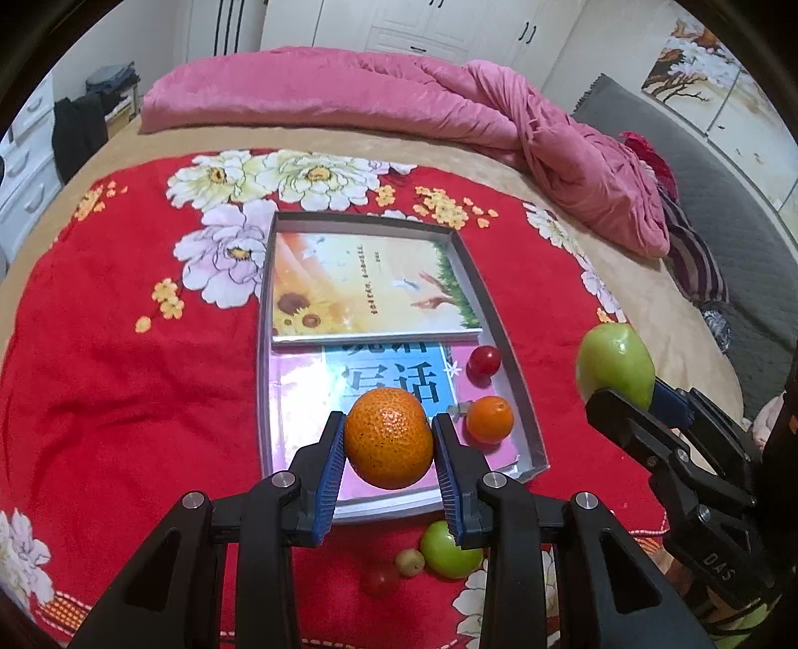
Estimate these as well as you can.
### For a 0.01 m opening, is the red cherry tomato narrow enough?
No.

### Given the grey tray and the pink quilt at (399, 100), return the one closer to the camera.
That would be the grey tray.

